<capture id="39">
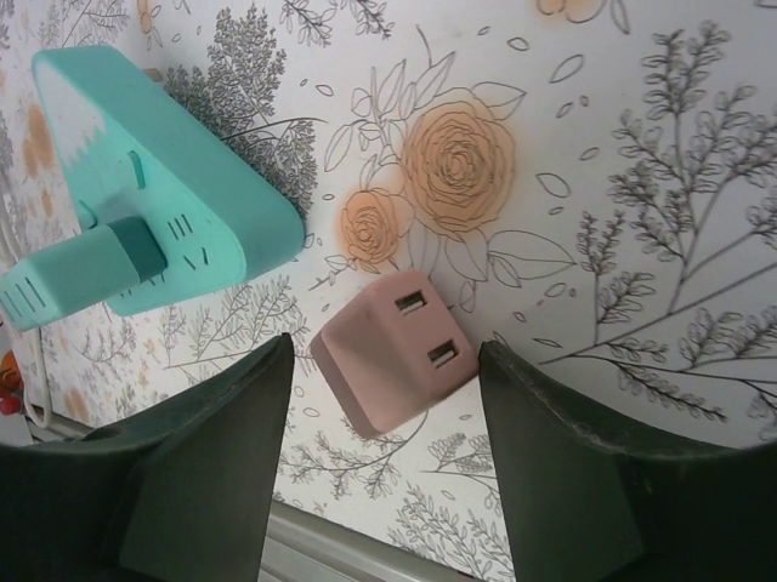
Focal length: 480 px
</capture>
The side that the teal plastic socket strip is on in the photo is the left.
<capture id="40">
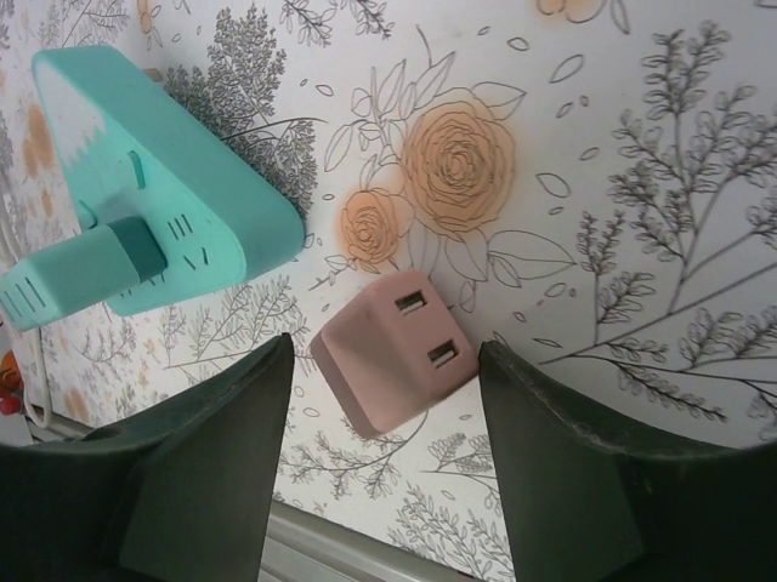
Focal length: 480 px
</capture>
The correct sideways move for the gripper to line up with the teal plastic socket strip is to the left.
